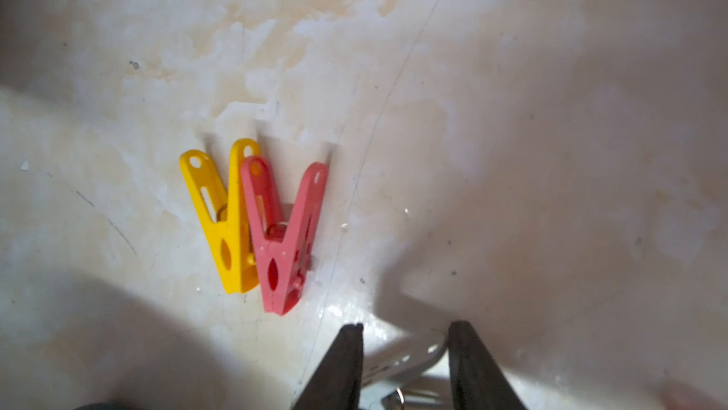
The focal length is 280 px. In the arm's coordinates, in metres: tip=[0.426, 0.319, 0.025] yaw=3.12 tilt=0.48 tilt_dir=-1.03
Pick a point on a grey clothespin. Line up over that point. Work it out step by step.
Grey clothespin: at (409, 356)
Spot straight below the gripper: (421, 333)
Error right in the picture ≈ -0.004 m
Error up in the picture ≈ -0.008 m
Picture right, in the arm's axes = (cos(yaw), sin(yaw)) = (cos(3.12), sin(3.12)) = (-1.000, 0.022)
Picture up, in the arm's axes = (-sin(yaw), cos(yaw)) = (-0.022, -1.000)
Move = error right × picture right + error up × picture up = -0.004 × (-1.000, 0.022) + (-0.008) × (-0.022, -1.000) = (0.004, 0.008) m
Target = tip + move = (0.426, 0.319) + (0.004, 0.008) = (0.430, 0.327) m
Distance to move = √(0.004² + 0.008²) = 0.009 m
Already lined up (within 0.02 m)? 0.009 < 0.02, so yes
